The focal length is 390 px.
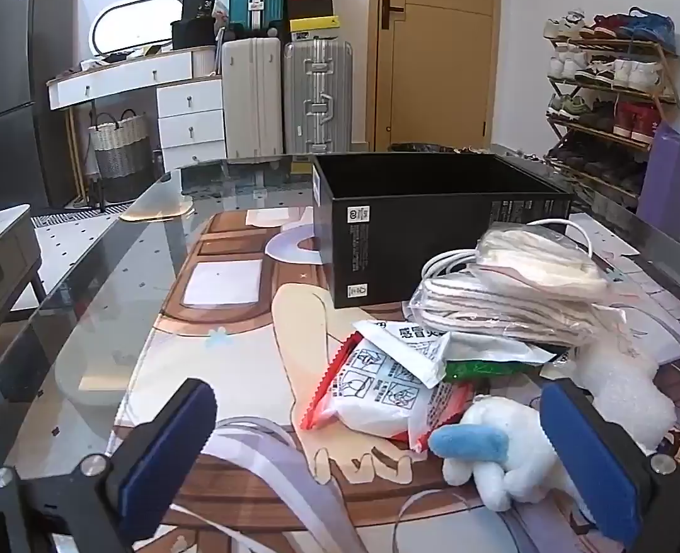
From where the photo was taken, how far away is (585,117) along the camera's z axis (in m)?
1.415

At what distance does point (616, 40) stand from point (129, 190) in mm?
2414

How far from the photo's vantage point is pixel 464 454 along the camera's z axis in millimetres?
125

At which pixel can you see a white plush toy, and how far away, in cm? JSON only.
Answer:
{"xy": [500, 455], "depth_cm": 12.4}

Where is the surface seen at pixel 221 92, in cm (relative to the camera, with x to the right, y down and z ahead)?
(-60.6, -90.1, 170.7)

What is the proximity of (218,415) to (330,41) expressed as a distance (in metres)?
1.930

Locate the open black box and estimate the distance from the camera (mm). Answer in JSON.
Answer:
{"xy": [431, 214], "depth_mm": 227}

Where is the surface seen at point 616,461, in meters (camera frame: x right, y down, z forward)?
(0.054, 0.038, 0.056)

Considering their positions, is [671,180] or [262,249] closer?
[262,249]

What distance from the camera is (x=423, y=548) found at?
0.115m

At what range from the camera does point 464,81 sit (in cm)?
232.9

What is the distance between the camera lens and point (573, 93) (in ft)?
5.232

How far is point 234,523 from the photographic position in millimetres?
125

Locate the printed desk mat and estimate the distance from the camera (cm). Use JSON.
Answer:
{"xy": [230, 328], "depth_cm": 23.4}

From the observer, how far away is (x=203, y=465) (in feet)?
0.488

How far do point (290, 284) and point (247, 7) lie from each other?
185.8cm

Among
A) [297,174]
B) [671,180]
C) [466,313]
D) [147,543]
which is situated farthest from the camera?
[671,180]

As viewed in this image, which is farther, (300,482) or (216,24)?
(216,24)

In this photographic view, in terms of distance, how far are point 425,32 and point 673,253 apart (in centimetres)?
237.6

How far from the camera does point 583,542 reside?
10.3cm

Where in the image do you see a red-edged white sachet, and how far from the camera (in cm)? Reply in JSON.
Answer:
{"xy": [374, 391], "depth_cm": 15.8}
